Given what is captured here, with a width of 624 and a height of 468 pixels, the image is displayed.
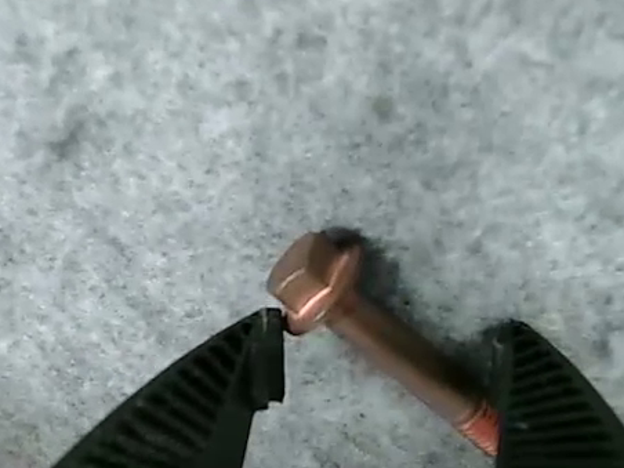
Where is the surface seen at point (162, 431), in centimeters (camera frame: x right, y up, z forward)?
(-2.2, -3.0, 9.4)

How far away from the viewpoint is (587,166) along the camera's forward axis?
0.098m

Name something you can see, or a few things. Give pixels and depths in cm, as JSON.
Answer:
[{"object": "bolt", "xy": [365, 326], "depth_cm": 12.0}]

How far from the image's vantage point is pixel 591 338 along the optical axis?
4.57 inches

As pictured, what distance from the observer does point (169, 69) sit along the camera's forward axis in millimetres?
109

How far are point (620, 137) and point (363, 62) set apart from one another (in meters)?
0.040

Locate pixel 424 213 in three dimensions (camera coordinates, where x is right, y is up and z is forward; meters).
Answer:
(0.020, 0.004, 0.111)

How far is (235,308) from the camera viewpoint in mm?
138

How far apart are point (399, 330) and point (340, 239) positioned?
0.022 m

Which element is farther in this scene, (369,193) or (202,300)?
(202,300)

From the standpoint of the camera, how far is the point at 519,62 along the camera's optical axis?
0.302 feet

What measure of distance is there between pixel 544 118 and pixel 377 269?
4.2cm

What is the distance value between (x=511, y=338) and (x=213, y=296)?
63 mm

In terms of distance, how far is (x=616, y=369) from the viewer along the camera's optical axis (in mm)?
119

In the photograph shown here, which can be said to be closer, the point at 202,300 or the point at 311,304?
the point at 311,304

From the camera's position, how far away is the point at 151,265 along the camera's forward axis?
0.454 feet

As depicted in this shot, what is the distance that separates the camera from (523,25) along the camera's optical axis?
89 mm
